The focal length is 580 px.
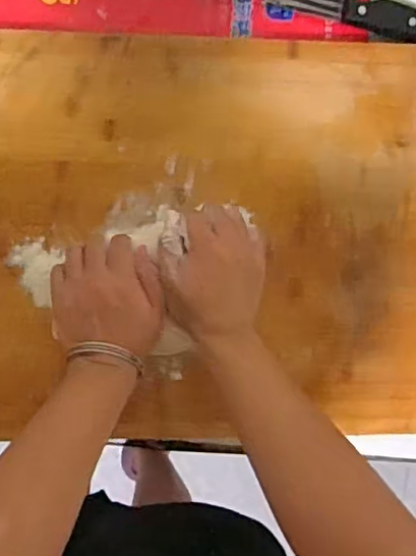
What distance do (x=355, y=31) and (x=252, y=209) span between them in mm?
191

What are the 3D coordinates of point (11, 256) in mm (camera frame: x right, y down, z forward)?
(-178, -20, 511)

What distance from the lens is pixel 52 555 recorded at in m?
0.369

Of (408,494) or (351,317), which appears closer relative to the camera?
(351,317)

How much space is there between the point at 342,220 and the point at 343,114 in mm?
97

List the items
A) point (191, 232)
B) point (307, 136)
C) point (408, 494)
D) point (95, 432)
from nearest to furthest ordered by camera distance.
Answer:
point (95, 432) → point (191, 232) → point (307, 136) → point (408, 494)

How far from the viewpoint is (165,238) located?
47.3cm

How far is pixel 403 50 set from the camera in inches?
21.56

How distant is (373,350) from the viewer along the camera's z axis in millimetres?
581

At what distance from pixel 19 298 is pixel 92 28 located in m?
0.255

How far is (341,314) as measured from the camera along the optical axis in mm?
573

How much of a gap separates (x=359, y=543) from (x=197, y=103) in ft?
1.187

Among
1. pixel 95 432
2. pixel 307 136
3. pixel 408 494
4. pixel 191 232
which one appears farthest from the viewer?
pixel 408 494

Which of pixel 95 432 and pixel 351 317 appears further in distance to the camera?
pixel 351 317

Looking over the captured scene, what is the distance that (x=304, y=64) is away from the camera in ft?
1.743

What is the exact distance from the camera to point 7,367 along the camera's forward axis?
0.526 meters

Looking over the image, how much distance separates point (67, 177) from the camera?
51.3 cm

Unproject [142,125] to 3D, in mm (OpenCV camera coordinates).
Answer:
(-59, -137, 514)

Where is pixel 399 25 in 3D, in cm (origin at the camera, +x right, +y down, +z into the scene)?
(17.3, -23.3, 55.1)

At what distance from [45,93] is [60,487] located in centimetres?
32.4

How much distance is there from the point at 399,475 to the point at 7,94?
4.318 feet

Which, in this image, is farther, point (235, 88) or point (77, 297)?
point (235, 88)

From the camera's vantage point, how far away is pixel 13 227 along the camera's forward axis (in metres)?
0.510
